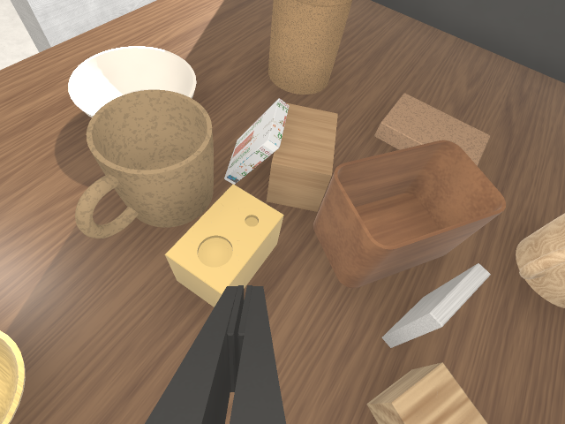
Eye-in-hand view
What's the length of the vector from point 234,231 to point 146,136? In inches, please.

5.0 in

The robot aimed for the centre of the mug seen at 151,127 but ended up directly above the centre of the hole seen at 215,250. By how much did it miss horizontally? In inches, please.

3.8 in

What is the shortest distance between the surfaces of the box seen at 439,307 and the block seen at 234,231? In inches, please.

4.3 in

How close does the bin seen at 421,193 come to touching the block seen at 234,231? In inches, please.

1.5 in

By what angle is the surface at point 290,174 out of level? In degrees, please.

90°

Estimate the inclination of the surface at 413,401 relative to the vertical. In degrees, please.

90°

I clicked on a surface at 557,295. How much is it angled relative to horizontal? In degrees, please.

89°

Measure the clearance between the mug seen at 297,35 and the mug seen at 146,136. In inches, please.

5.9 in

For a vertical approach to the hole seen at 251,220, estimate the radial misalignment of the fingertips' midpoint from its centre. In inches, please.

3.5 in

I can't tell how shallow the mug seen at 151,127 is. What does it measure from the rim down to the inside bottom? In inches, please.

2.9 in

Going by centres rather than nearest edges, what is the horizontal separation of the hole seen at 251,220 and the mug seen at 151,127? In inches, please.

3.7 in

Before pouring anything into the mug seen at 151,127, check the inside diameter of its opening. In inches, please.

3.0 in

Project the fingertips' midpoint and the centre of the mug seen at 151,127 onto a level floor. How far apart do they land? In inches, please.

6.3 in

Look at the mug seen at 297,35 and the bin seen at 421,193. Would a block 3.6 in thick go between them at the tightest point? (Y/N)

Y

